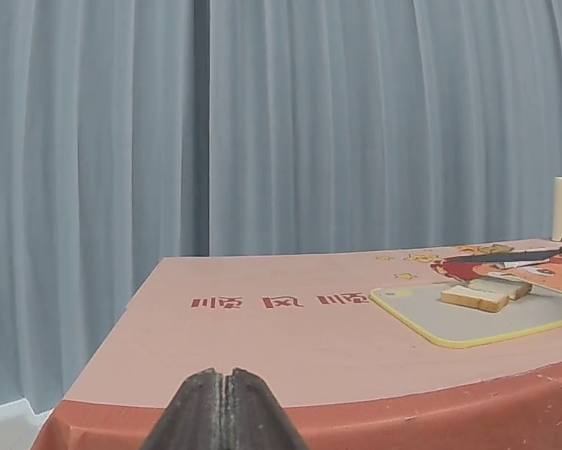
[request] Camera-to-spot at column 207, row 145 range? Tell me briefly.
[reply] Roughly 123.5 cm from the viewpoint.
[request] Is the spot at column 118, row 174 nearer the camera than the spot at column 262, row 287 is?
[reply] no
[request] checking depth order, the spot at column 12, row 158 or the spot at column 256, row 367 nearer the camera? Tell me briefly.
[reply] I'd say the spot at column 256, row 367.
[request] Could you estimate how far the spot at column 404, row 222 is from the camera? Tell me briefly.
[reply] Roughly 141.9 cm.
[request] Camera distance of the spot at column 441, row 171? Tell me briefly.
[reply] Close to 143.3 cm.
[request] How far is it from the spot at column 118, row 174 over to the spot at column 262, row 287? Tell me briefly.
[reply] ~84.6 cm
